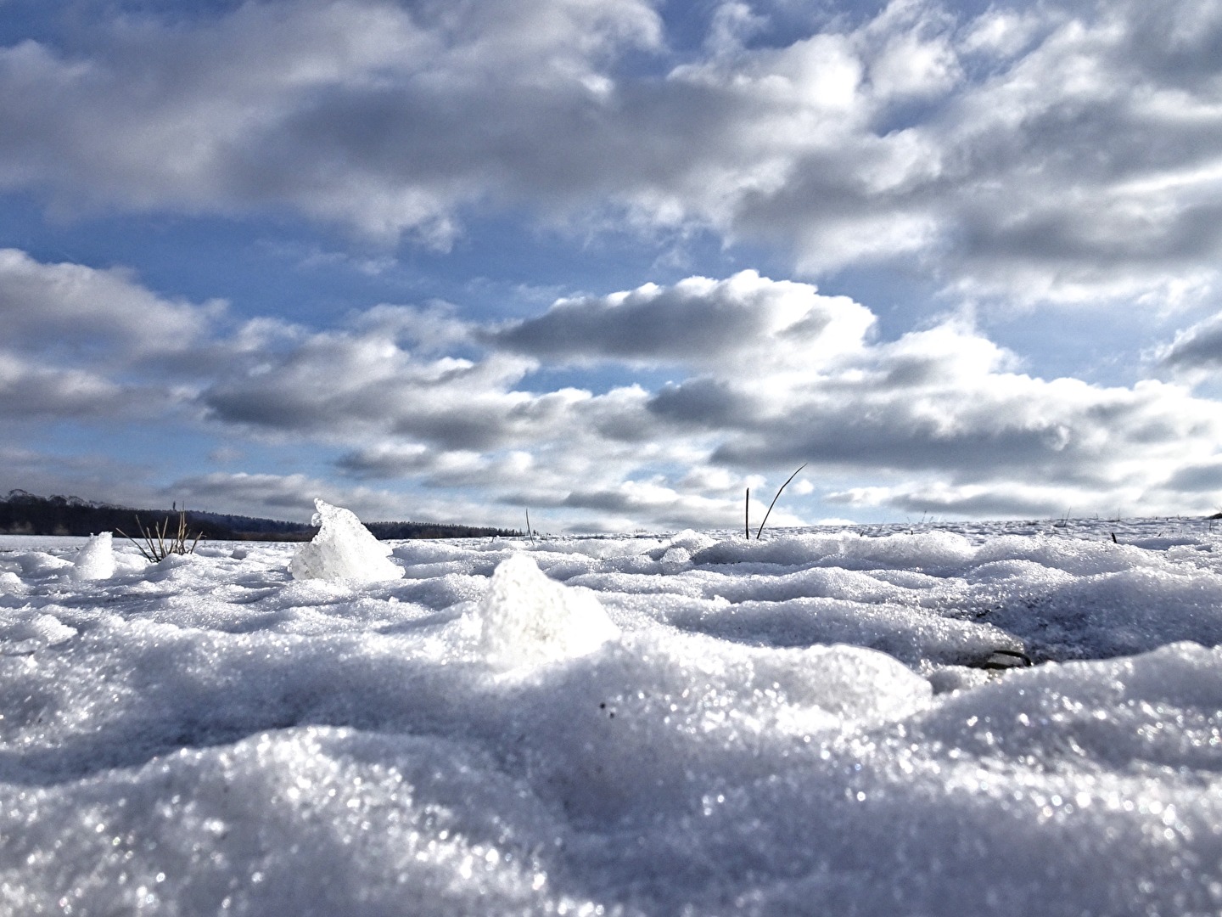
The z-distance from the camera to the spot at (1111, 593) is 66 centimeters.
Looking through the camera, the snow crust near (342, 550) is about 92 centimeters away.
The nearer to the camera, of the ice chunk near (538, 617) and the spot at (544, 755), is the spot at (544, 755).
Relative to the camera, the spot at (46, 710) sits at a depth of 54 centimeters.
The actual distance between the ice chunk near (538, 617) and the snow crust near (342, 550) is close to 41 centimeters.
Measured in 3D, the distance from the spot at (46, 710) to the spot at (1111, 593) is 58 centimeters.
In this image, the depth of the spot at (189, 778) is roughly 44 centimeters.
